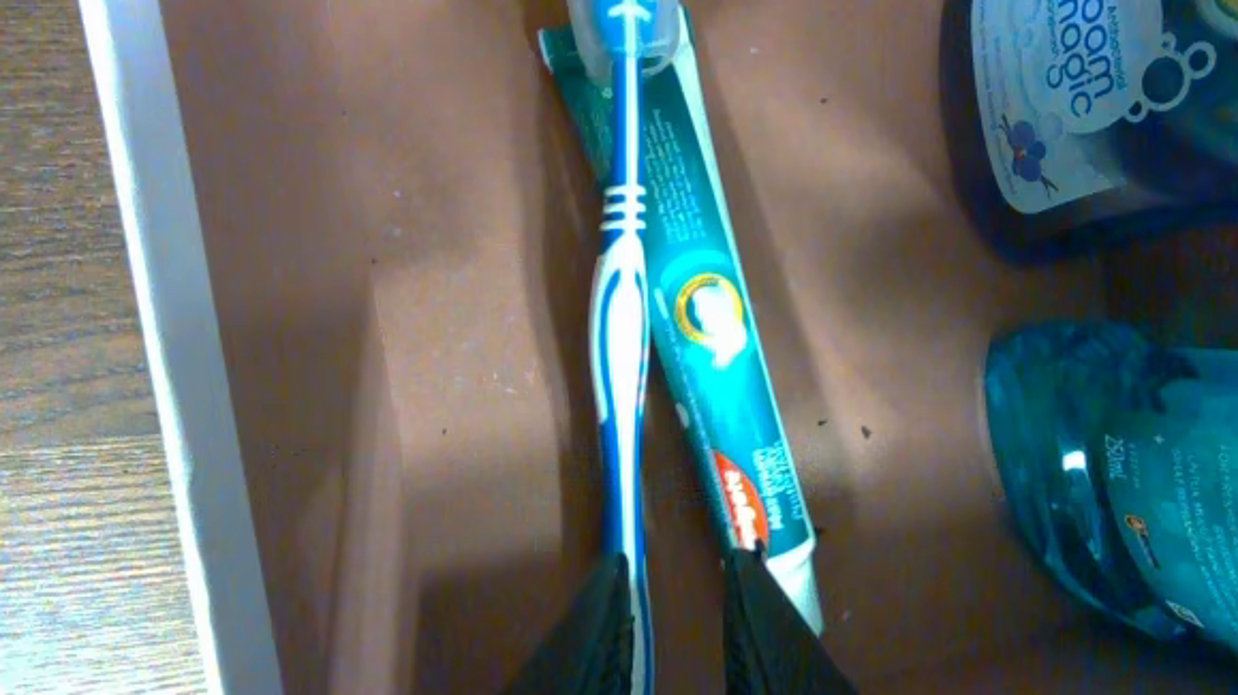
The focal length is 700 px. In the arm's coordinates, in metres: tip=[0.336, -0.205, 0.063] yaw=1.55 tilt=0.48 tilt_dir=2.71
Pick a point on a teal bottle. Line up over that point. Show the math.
Teal bottle: pixel (1183, 454)
Where the gripper would land: (618, 477)
Gap right in the image ≈ 0.098 m
Gap up in the image ≈ 0.013 m
Image right, in the arm's axes = (cos(yaw), sin(yaw)) = (cos(1.55), sin(1.55)) = (0.021, 1.000)
Image up, in the arm's axes = (-sin(yaw), cos(yaw)) = (-1.000, 0.021)
Move = gap right * image right + gap up * image up = 0.098 * (0.021, 1.000) + 0.013 * (-1.000, 0.021) = (-0.011, 0.098) m
Target = tip + move = (0.336, -0.205) + (-0.011, 0.098) = (0.325, -0.107) m
Length of the move = sqrt((-0.011)^2 + 0.098^2) = 0.099 m
Lined up to begin with (within 0.02 m)? 0.099 >= 0.02, so no
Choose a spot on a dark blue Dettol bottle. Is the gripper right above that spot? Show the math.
Dark blue Dettol bottle: pixel (1155, 82)
Where the gripper would land: (618, 477)
Gap right in the image ≈ 0.082 m
Gap up in the image ≈ 0.078 m
Image right, in the arm's axes = (cos(yaw), sin(yaw)) = (cos(1.55), sin(1.55)) = (0.021, 1.000)
Image up, in the arm's axes = (-sin(yaw), cos(yaw)) = (-1.000, 0.021)
Move = gap right * image right + gap up * image up = 0.082 * (0.021, 1.000) + 0.078 * (-1.000, 0.021) = (-0.076, 0.084) m
Target = tip + move = (0.336, -0.205) + (-0.076, 0.084) = (0.260, -0.121) m
Length of the move = sqrt((-0.076)^2 + 0.084^2) = 0.113 m
Lined up (within 0.02 m)? 0.113 >= 0.02, so no
